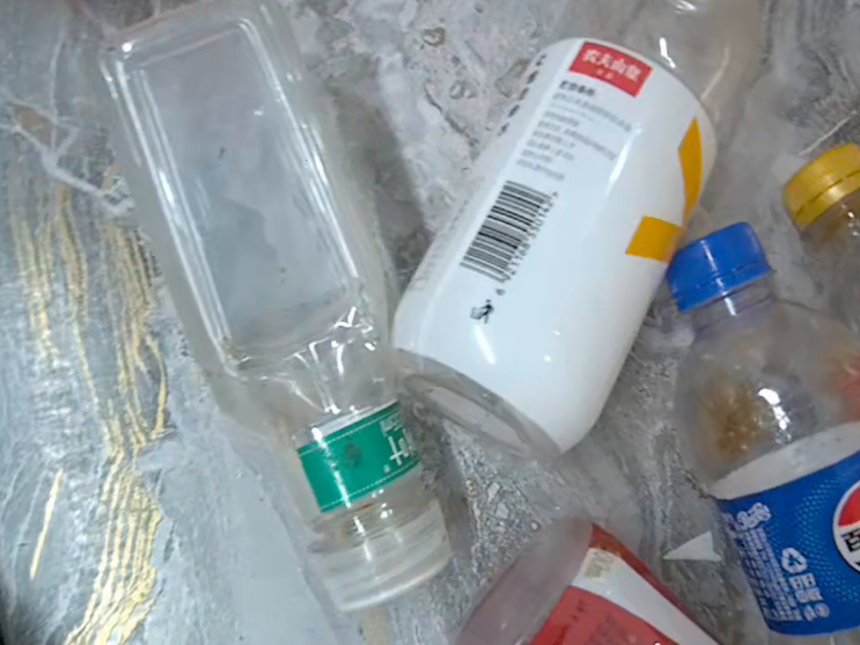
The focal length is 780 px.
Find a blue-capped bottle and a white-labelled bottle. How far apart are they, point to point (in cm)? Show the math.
Blue-capped bottle: pixel (833, 533), depth ≈ 21.6 cm
White-labelled bottle: pixel (533, 286), depth ≈ 20.4 cm
Difference across the image ≈ 10.6 cm
Depth difference = 21.6 − 20.4 = 1.2 cm
Total distance = √(difference across the image² + depth difference²) = √(10.6² + 1.2²) = 10.7 cm
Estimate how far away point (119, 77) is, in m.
0.206
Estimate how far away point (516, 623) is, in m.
0.204
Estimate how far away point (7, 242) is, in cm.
25.6
